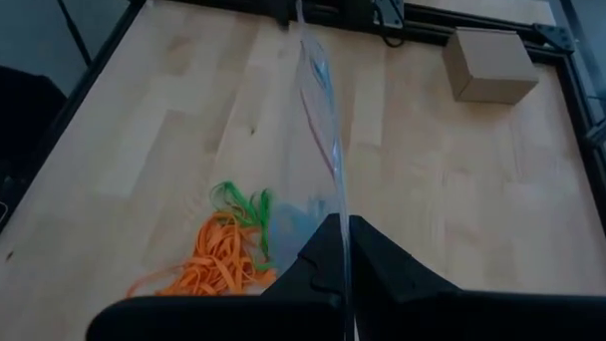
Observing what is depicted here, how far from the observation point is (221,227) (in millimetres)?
372

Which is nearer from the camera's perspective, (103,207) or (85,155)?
(103,207)

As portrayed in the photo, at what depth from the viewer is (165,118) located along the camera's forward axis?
451 millimetres

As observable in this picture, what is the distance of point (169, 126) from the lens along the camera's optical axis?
1.459 feet

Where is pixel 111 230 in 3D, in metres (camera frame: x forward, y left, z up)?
(0.371, 0.218, -0.069)

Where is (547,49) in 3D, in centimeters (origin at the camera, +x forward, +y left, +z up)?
(54.8, -42.9, 21.2)

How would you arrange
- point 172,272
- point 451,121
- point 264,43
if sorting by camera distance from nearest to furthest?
point 172,272 < point 451,121 < point 264,43

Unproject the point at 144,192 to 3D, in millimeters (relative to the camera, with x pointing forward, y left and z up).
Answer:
(395, 193, -27)

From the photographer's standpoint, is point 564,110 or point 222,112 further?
point 564,110

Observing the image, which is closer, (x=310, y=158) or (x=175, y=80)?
(x=310, y=158)

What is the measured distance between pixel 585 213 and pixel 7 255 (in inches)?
27.72

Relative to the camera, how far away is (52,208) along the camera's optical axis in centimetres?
37.9

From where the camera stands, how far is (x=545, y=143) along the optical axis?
0.475 metres

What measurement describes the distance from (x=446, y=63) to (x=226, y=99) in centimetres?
36.2

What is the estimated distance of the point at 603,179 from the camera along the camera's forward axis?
16.89 inches

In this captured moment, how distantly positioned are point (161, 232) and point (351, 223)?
334mm

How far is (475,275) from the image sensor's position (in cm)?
37.3

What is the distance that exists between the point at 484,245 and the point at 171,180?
39.7 centimetres

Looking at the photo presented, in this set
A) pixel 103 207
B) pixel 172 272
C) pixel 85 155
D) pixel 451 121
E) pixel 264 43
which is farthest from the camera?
pixel 264 43

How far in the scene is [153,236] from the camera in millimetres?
370

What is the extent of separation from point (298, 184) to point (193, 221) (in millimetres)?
133

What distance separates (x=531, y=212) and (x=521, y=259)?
0.071 metres

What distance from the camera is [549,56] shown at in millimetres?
545
